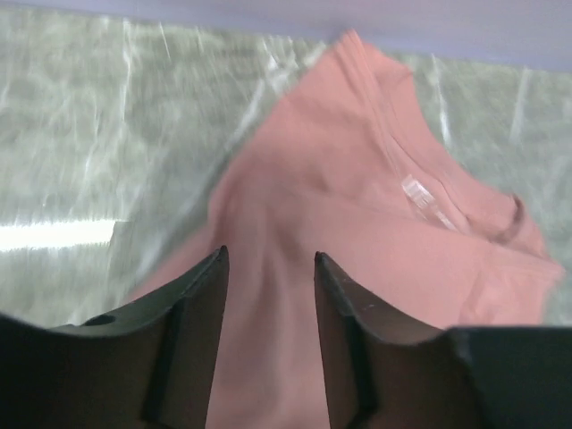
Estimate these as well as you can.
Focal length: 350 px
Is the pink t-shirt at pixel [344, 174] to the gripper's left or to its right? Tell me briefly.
Right, I think.
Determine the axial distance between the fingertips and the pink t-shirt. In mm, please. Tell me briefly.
76 mm ahead.
